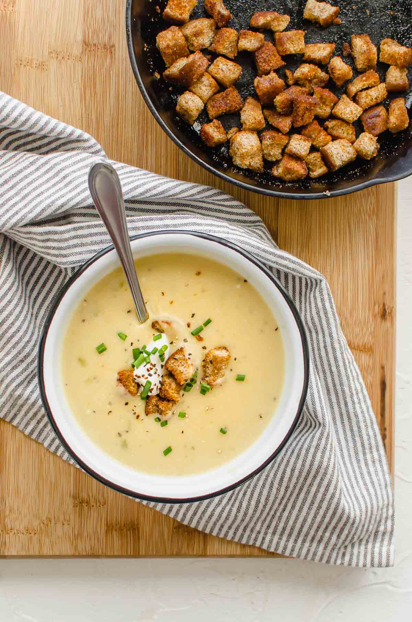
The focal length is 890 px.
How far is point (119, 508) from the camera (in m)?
0.615
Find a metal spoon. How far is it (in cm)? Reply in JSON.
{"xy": [116, 225], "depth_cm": 51.2}
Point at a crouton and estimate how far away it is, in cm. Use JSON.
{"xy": [186, 69], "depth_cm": 59.7}
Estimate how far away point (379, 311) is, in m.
0.615
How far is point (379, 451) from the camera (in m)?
0.608
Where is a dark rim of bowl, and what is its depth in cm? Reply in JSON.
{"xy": [54, 422], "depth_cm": 53.5}
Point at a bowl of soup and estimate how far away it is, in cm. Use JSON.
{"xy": [174, 367], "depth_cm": 52.0}
